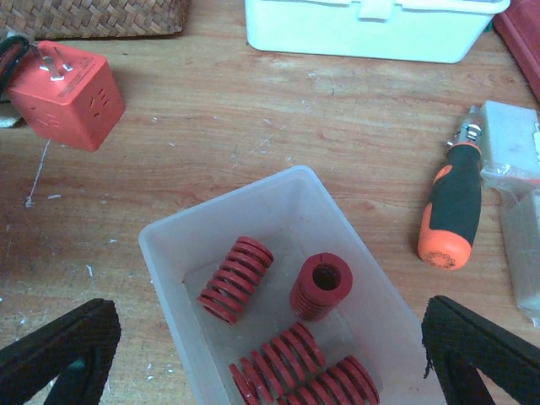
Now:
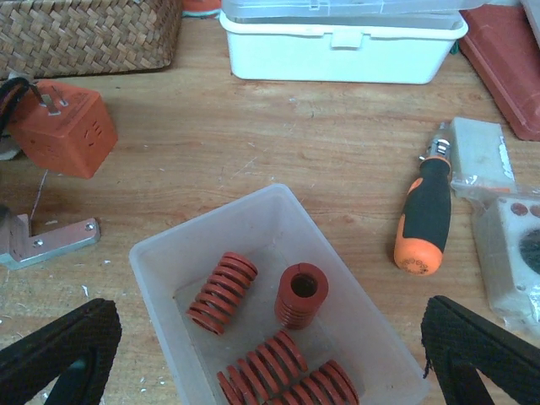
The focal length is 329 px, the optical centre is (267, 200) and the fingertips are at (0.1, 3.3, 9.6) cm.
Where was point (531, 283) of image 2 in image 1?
out of view
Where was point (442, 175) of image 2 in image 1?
[472, 162]
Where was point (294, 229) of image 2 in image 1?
[314, 215]
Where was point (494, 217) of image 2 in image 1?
[528, 210]
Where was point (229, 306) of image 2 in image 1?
[243, 294]
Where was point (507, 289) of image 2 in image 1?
[538, 289]
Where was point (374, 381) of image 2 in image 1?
[395, 380]
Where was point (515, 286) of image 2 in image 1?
out of view
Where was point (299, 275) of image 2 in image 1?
[321, 266]
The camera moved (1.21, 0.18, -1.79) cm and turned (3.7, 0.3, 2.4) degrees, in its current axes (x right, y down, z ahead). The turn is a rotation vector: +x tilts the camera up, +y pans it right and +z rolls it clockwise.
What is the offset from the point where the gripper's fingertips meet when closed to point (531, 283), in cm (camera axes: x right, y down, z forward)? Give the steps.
In image 1: out of view, so can't triangulate
Depth ≈ 22.6 cm
Right of the camera ≈ 18.4 cm
Down from the camera ≈ 5.8 cm
Offset = (right, down, depth) - fingertips = (18.4, 5.8, 22.6) - (0.1, 3.3, 9.6) = (18.3, 2.5, 13.0) cm
Between the fingers? no
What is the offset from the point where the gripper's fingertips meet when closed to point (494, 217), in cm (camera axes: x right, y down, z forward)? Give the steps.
In image 1: (528, 210)
Lens distortion: small
Corrected for the turn = (528, 210) rotated by (-3.7, -0.3, -2.4) degrees = (527, 220)
Parallax in x = 527 - 494 = 33 px
Pixels from centre = 527 - 267 = 260 px
Depth = (focal length · move right - pixels from centre · move ahead) / parallax = (329 · 1.21 - 260 · (-1.79)) / 33 = (398.09 - (-465.4)) / 33 = 863.49 / 33 = 26.2 cm
Right of the camera ≈ 18.4 cm
Down from the camera ≈ 1.3 cm
Offset = (right, down, depth) - fingertips = (18.4, 1.3, 26.2) - (0.1, 3.3, 9.6) = (18.3, -2.0, 16.6) cm
Between the fingers? no
